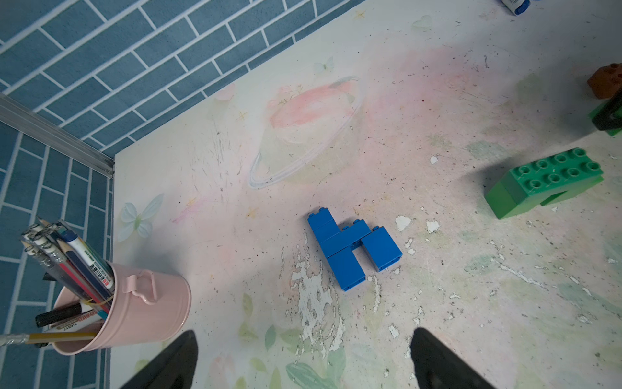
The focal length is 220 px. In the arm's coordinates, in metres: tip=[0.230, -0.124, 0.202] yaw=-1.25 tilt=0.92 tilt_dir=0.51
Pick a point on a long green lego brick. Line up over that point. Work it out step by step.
Long green lego brick: pixel (554, 179)
Going straight down, the gripper lands at: (343, 320)
Gap right in the image ≈ 0.217 m
Gap up in the image ≈ 0.117 m
Image right, in the arm's axes = (cos(yaw), sin(yaw)) = (cos(-1.25), sin(-1.25)) = (0.315, -0.949)
Image up, in the arm's axes = (-sin(yaw), cos(yaw)) = (0.949, 0.315)
Move = gap right × image right + gap up × image up = 0.217 × (0.315, -0.949) + 0.117 × (0.949, 0.315) = (0.179, -0.169) m
New position = tip + move = (0.230, -0.124) + (0.179, -0.169) = (0.409, -0.293) m
Distance to move = √(0.179² + (-0.169)²) = 0.246 m
Lined up before moving (within 0.02 m)? 0.246 ≥ 0.02, so no
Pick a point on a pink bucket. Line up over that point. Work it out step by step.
Pink bucket: pixel (150, 310)
Going straight down, the gripper lands at: (343, 320)
Gap right in the image ≈ -0.232 m
Gap up in the image ≈ 0.012 m
Image right, in the arm's axes = (cos(yaw), sin(yaw)) = (cos(-1.25), sin(-1.25)) = (0.315, -0.949)
Image up, in the arm's axes = (-sin(yaw), cos(yaw)) = (0.949, 0.315)
Move = gap right × image right + gap up × image up = -0.232 × (0.315, -0.949) + 0.012 × (0.949, 0.315) = (-0.062, 0.224) m
New position = tip + move = (0.230, -0.124) + (-0.062, 0.224) = (0.168, 0.100) m
Distance to move = √((-0.062)² + 0.224²) = 0.232 m
Lined up before moving (within 0.02 m)? 0.232 ≥ 0.02, so no
